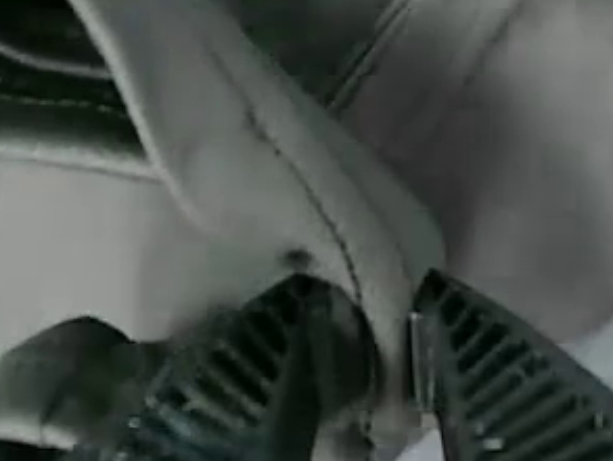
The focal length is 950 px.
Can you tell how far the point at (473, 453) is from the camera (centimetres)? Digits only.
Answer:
9.2
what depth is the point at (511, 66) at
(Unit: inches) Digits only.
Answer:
7.4
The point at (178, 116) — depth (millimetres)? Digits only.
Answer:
117
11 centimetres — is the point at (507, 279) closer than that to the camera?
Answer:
no
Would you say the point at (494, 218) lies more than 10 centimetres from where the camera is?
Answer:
yes
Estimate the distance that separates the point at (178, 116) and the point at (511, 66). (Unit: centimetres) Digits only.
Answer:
9.2
